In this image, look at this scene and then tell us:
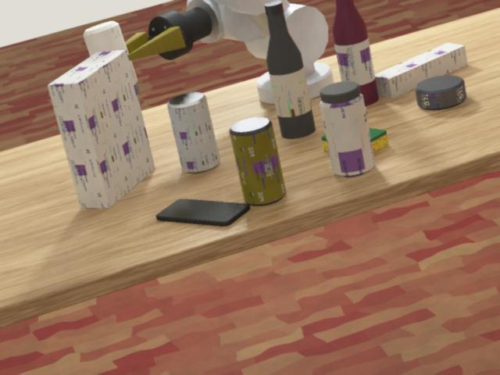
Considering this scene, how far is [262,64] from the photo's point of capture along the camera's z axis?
535.9cm

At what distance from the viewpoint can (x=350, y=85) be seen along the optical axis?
2031 millimetres

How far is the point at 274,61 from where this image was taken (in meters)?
2.223

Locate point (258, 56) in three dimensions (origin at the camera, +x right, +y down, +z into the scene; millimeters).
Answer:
(17, -244, 2492)

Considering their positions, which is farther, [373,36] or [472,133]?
[373,36]

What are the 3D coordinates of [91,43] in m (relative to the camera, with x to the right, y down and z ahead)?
(-0.263, -0.240, 2.222)

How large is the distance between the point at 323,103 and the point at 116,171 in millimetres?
367

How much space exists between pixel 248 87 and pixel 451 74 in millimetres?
410

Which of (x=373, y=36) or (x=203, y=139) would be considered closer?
(x=203, y=139)

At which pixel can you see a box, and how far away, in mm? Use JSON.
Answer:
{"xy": [420, 69], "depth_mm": 2386}

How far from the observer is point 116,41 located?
2224mm

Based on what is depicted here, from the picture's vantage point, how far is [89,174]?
6.984 feet

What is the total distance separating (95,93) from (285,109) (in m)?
0.337

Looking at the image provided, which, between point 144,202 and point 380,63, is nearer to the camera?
point 144,202

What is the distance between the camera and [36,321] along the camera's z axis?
355.5 cm

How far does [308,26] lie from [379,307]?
1.029m

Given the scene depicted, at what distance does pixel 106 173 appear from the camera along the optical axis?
213.2 centimetres

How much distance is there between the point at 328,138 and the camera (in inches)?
80.59
